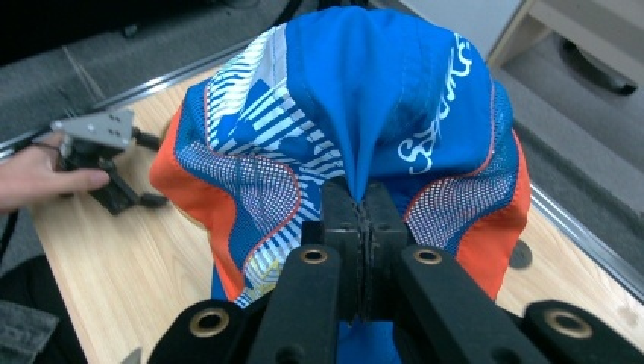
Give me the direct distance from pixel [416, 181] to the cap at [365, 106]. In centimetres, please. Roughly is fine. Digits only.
3
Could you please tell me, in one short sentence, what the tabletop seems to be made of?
The tabletop seems to be made of light-coloured wood.
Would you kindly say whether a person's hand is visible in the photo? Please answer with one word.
Yes
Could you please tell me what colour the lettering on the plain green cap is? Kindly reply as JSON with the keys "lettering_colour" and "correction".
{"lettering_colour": "white", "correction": "The cap is not plain green; it is mainly blue, with orange parts and white patterns."}
